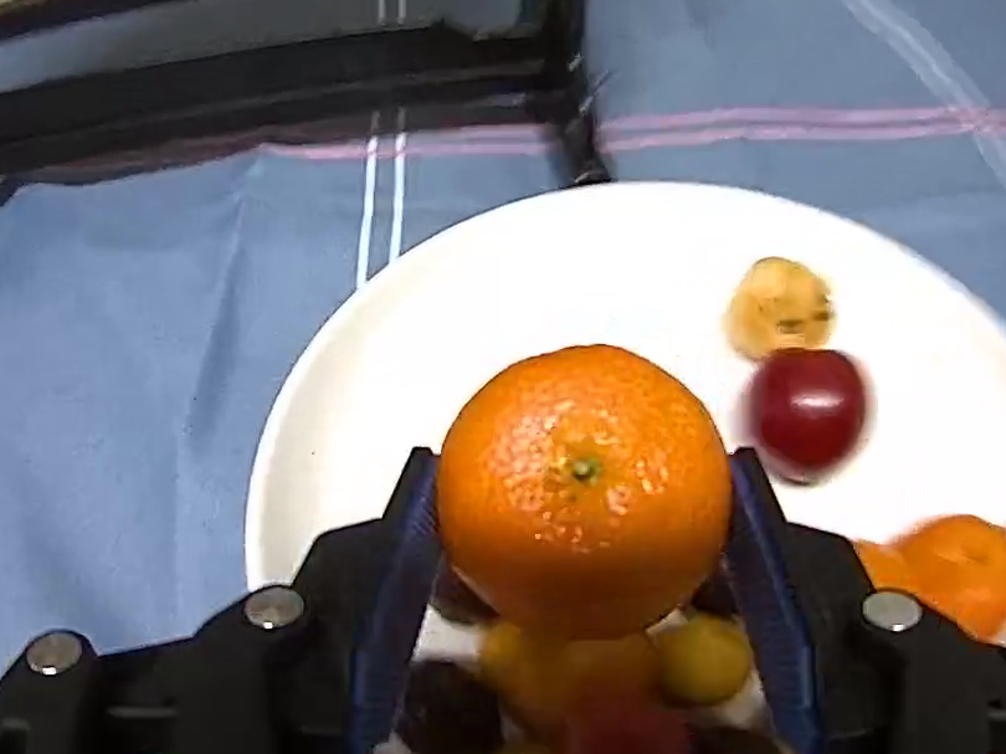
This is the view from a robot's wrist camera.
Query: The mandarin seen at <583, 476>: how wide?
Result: That'd be about 4.1 cm.
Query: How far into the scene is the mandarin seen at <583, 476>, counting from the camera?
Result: It's roughly 9.7 cm from the lens.
